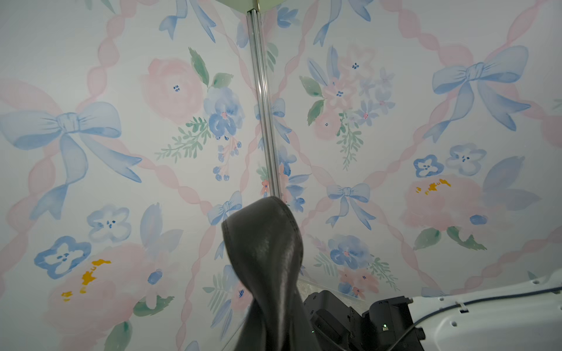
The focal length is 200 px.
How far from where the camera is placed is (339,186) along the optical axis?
67.6 cm

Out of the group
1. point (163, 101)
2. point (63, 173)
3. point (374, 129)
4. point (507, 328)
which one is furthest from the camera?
point (374, 129)

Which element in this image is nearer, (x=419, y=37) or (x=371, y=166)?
(x=419, y=37)

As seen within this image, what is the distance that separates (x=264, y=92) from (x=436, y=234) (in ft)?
2.24

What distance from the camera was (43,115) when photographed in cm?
30.2

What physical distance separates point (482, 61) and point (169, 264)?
2.686ft

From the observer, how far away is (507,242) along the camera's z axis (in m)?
0.48

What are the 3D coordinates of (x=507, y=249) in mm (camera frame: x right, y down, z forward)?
(571, 163, 483)

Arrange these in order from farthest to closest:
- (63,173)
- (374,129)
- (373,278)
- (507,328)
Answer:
(373,278) > (374,129) > (63,173) > (507,328)

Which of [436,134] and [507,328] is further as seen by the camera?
[436,134]

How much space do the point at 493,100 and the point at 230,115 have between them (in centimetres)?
64.2

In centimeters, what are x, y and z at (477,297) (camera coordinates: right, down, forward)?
(25.3, 14.0, 24.6)

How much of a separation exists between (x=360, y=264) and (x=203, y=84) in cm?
75.9

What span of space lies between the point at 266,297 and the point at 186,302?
56.0cm

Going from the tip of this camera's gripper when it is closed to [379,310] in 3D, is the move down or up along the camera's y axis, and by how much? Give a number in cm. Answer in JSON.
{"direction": "down", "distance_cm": 14.0}

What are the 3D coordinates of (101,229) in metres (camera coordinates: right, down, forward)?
(-0.326, 0.088, 0.365)

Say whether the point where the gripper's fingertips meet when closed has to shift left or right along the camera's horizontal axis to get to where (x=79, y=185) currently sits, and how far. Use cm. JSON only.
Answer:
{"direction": "left", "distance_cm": 34.0}

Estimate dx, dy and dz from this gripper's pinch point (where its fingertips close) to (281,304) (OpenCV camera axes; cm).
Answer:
(0.2, -0.4, -1.7)

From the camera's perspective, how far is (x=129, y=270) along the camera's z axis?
404 millimetres

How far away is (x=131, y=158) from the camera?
40.1cm

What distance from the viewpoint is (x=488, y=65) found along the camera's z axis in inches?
16.21

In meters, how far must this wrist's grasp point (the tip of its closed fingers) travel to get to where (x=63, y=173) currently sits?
0.42

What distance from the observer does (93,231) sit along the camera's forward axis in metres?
0.35

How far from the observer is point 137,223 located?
414 millimetres

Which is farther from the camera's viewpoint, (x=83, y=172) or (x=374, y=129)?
(x=374, y=129)

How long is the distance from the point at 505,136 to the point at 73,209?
86.2 centimetres

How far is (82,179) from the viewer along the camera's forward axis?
34.1 centimetres
